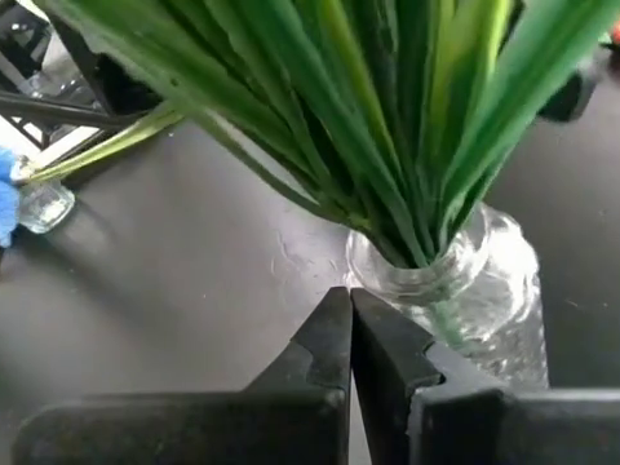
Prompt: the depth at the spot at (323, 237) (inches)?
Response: 11.8 in or so.

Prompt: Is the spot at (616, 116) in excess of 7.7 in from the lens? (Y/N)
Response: Y.

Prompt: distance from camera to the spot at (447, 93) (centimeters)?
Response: Close to 7.3 cm.

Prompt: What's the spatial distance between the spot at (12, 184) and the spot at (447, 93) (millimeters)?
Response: About 526 mm apart.

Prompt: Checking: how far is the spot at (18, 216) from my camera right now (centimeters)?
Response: It's about 47.7 cm away.

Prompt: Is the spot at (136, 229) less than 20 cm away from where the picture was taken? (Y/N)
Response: N.

